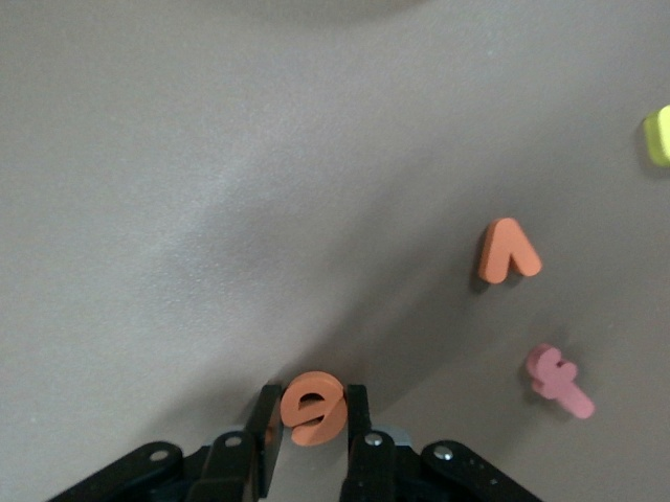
Question: Estimate how far from the lens point (566,109) is.
Answer: 162 mm

Question: How far is point (142,356) from me, looking through this camera?
Answer: 154 mm

Question: the depth at point (86,172)?
Answer: 149 mm

Question: distance camera point (557,98)
Answer: 162 mm

Question: Let me know whether point (227,179) is farther from the camera than 90 mm. Reply YES or NO.
Answer: YES

